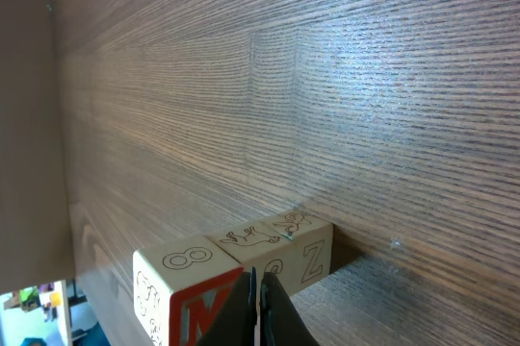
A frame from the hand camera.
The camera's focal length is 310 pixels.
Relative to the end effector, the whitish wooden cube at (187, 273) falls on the left.
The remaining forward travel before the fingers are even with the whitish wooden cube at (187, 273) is 0.010 meters.
